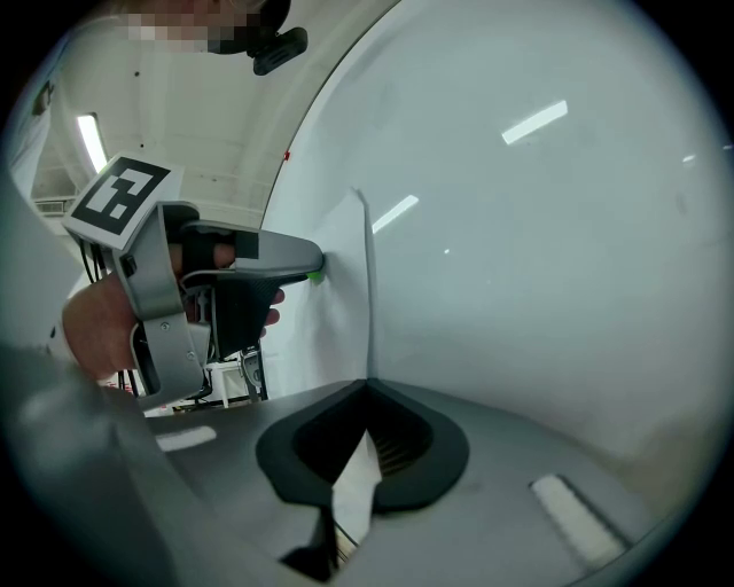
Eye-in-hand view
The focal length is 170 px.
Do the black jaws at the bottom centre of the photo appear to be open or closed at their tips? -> Closed at the tips
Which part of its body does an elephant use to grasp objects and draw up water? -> An elephant uses its trunk to grasp objects and draw up water.
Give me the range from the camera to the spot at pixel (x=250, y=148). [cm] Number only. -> 181.0
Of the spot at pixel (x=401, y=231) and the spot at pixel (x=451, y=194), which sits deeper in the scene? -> spot at pixel (x=401, y=231)
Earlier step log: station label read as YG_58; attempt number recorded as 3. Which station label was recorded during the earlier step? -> YG_58
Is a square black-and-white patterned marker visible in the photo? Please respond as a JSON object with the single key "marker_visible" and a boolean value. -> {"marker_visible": true}
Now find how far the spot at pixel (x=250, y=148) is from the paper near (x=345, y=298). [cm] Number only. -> 315.9
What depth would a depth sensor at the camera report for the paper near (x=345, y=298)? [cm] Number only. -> 13.5
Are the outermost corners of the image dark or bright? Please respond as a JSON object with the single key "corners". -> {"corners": "dark"}
